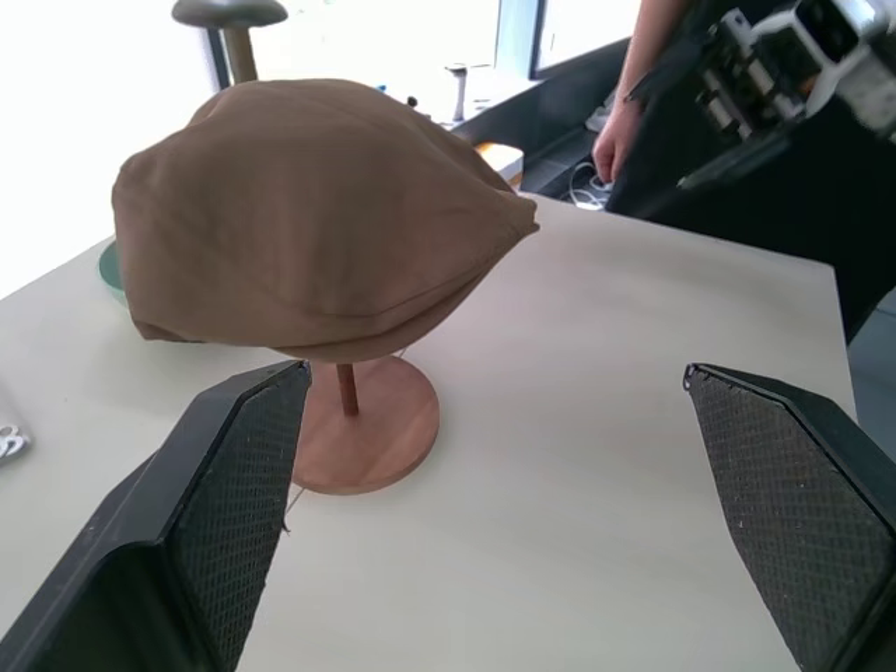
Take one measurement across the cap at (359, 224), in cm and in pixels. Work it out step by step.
Actual size ~ 20.0 cm
Opposite edges: (112, 192), (516, 245)
Size in the image = sqrt((516 - 112)**2 + (245 - 192)**2) = 407 px
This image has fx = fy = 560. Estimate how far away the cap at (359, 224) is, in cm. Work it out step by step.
Distance from the camera = focal length * actual size / size in the image = 560 * 20.0 / 407 = 27.5 cm
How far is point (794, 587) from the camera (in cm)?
7.3
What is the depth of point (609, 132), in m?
0.71
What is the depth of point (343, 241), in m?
0.26
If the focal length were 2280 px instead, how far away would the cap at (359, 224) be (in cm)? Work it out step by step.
Distance from the camera = focal length * actual size / size in the image = 2280 * 20.0 / 407 = 112.0 cm
